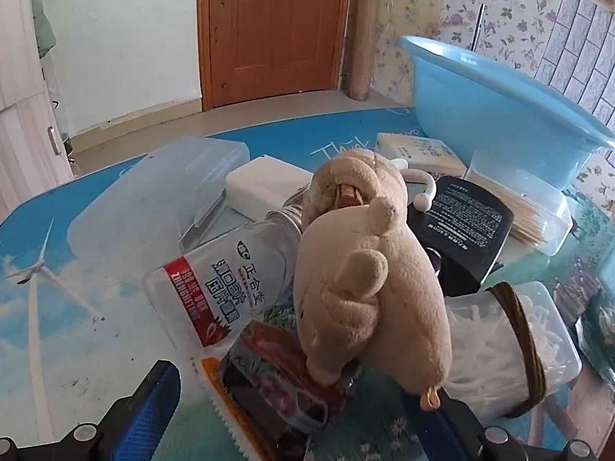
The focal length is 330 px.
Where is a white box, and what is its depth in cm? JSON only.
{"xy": [266, 184], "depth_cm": 17.6}
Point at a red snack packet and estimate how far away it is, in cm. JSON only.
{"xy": [280, 401], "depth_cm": 9.9}
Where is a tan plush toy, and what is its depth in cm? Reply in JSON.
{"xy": [369, 286], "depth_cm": 8.4}
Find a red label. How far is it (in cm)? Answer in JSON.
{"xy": [195, 302], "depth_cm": 12.1}
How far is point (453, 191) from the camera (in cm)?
18.8
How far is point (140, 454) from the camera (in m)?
0.075
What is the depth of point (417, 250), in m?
0.093
